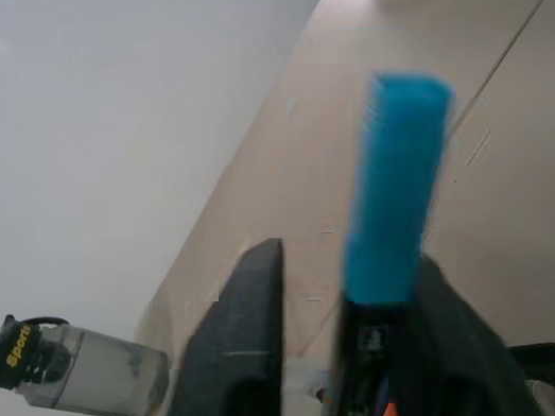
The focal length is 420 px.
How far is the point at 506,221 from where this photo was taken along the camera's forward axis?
0.17 metres

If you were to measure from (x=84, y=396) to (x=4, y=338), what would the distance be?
0.09m

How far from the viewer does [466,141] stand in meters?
0.21

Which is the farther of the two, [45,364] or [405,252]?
[45,364]

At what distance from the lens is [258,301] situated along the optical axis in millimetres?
70

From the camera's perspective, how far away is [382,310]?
2.77 inches

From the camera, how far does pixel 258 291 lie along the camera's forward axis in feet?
0.24

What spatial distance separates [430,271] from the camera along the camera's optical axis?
7.7cm

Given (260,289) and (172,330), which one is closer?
(260,289)

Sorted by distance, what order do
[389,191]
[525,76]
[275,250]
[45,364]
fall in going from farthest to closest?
[45,364] > [525,76] > [275,250] > [389,191]

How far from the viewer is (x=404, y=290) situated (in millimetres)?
68

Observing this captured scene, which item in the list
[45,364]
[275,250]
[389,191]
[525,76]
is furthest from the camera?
[45,364]

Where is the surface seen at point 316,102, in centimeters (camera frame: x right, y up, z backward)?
(3.8, 10.2, -40.7)

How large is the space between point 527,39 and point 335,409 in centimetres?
20.7

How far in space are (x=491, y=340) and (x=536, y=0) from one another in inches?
8.66

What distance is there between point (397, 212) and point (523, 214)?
0.431 ft

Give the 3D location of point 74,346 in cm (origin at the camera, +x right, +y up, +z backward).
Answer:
(-19.9, -13.6, -41.1)

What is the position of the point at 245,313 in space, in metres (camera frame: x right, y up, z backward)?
(-0.005, -0.017, -0.067)

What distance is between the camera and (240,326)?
65mm

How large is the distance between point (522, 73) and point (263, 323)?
20.0 cm

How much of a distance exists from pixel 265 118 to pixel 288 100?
3.07 inches

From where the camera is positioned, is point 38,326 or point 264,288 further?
point 38,326

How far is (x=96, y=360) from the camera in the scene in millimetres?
415
